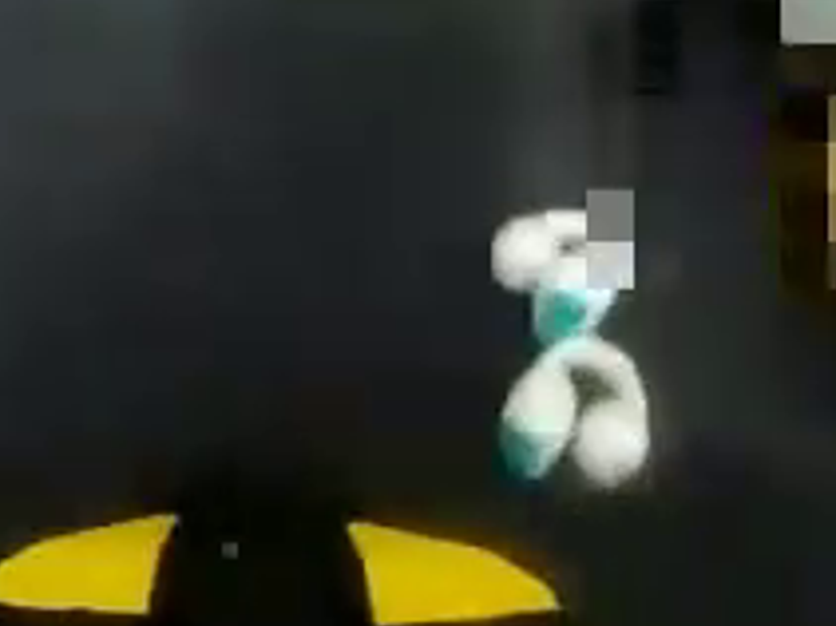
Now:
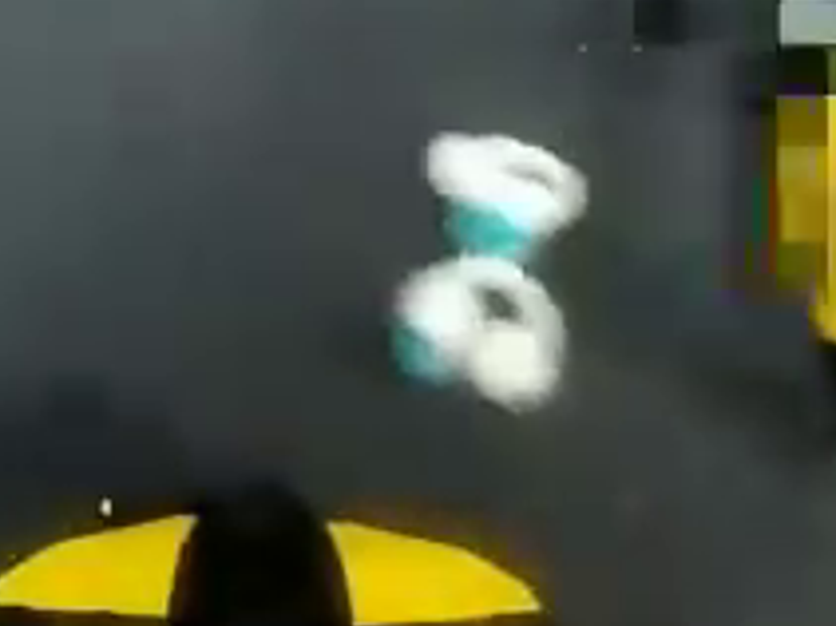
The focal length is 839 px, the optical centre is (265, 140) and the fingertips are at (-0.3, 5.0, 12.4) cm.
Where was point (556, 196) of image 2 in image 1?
[599, 256]
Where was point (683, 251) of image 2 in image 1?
[738, 284]
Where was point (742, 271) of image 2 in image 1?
[797, 291]
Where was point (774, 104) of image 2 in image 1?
[787, 115]
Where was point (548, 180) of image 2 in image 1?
[597, 243]
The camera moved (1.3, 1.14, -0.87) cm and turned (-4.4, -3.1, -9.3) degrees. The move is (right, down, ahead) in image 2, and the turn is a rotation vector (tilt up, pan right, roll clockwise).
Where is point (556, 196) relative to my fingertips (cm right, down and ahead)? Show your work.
Same point in image 1: (599, 256)
Lens distortion: too large to triangulate
Depth by eye ≈ 16.3 cm
Right of the camera ≈ 5.9 cm
Down from the camera ≈ 1.1 cm
From the fingertips = (right, down, depth) - fingertips = (5.9, 1.1, 16.3) - (-0.3, 5.0, 12.4) = (6.2, -3.9, 3.9) cm
Between the fingers? no
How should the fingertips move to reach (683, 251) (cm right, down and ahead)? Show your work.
Same point in image 1: (738, 284)
Lens distortion: too large to triangulate
Depth by eye ≈ 15.8 cm
Right of the camera ≈ 8.7 cm
Down from the camera ≈ 2.3 cm
From the fingertips = (right, down, depth) - fingertips = (8.7, 2.3, 15.8) - (-0.3, 5.0, 12.4) = (9.0, -2.7, 3.4) cm
Between the fingers? no
